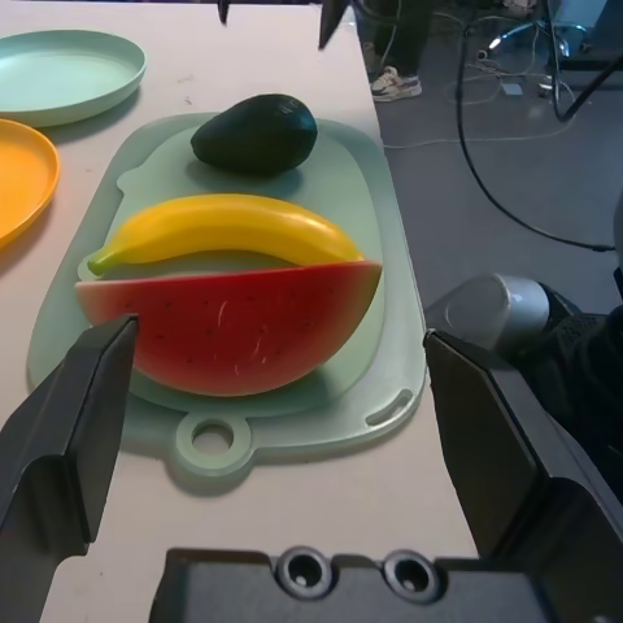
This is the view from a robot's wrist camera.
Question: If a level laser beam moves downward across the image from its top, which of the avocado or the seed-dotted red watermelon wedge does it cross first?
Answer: The avocado.

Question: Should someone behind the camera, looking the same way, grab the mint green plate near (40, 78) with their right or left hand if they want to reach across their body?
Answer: Right.

